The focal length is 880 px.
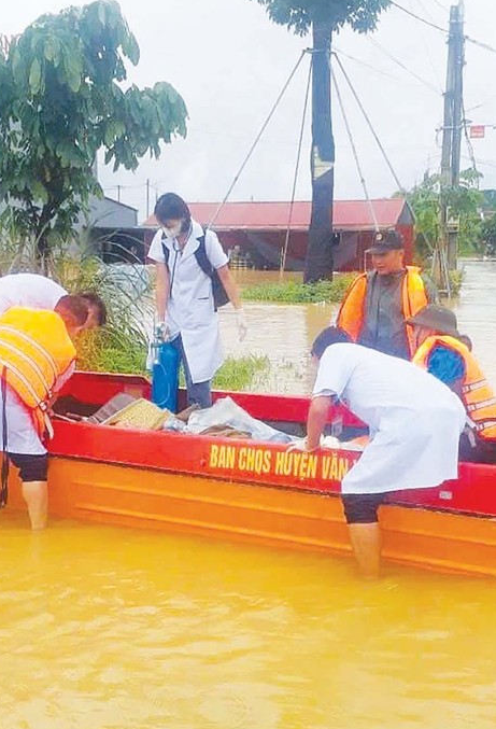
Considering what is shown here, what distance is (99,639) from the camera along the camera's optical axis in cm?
378

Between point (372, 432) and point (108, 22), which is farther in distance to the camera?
point (108, 22)

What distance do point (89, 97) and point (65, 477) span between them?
3.84 metres

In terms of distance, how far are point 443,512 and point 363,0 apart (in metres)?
16.9

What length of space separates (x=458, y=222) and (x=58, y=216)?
1544 cm

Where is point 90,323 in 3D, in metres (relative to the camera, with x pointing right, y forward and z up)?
(-0.90, 5.06, 0.24)

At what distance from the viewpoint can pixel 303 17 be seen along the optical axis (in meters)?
19.5

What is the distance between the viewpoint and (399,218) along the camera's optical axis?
102 feet

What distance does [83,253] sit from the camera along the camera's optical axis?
8.22m

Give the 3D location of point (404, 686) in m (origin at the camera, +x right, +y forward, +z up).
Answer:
(0.60, 3.44, -1.23)

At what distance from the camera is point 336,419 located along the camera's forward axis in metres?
5.57

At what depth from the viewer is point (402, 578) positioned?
172 inches

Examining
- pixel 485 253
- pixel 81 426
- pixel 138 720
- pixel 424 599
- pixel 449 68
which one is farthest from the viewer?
pixel 485 253

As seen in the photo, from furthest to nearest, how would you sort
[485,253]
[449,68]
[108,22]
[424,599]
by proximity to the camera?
[485,253], [449,68], [108,22], [424,599]

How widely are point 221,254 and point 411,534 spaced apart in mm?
2457

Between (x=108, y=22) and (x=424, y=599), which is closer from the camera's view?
(x=424, y=599)

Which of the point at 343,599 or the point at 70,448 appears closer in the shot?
the point at 343,599

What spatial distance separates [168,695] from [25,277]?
2.80 meters

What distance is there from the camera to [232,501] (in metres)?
4.68

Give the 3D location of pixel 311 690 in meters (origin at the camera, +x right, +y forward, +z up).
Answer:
(0.24, 3.40, -1.23)

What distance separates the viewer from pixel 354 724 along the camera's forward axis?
3.18 meters

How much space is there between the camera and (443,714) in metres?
3.24

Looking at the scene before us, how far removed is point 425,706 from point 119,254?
20.3ft
